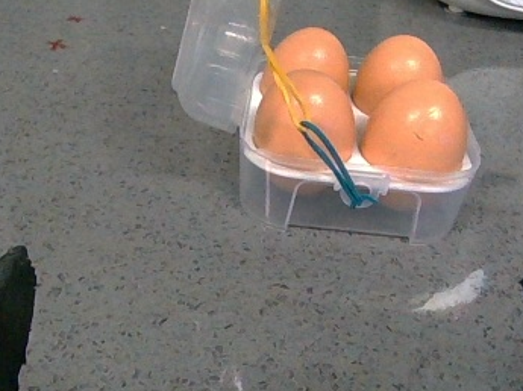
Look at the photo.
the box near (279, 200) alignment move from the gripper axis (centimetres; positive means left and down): [-1.3, 7.8]
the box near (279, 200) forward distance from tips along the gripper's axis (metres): 0.129
